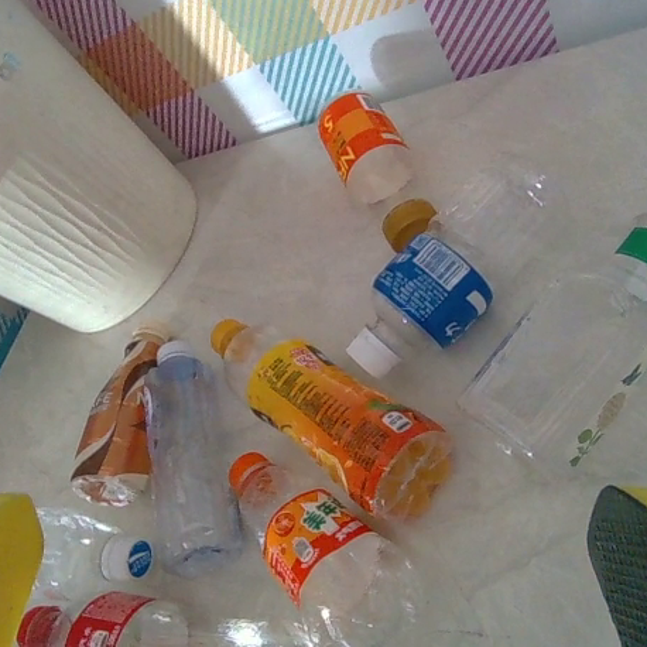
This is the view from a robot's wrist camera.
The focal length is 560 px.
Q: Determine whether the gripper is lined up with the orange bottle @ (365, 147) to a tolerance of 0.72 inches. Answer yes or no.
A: No
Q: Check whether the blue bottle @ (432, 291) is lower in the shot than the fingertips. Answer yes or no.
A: No
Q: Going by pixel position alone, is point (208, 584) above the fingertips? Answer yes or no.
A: No
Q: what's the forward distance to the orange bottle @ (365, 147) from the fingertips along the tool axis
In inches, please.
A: 14.4 inches
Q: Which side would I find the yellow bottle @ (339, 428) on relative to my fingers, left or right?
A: Right
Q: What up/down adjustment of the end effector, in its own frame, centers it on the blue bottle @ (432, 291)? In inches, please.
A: Down by 2.4 inches
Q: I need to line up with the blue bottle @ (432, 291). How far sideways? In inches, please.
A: Right by 2.8 inches
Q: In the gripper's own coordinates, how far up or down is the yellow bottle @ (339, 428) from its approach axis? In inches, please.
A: Down by 4.9 inches
